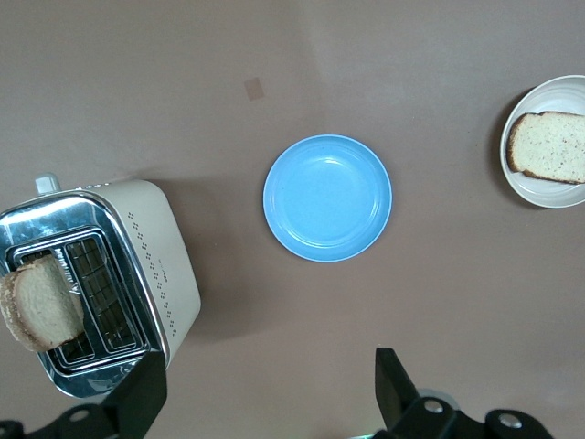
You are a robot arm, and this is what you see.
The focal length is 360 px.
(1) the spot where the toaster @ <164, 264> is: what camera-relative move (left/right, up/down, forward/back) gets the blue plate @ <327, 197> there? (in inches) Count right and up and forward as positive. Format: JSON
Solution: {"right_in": -8.8, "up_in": -3.8, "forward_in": -3.6}
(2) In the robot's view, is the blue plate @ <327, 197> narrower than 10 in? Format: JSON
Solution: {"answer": true}
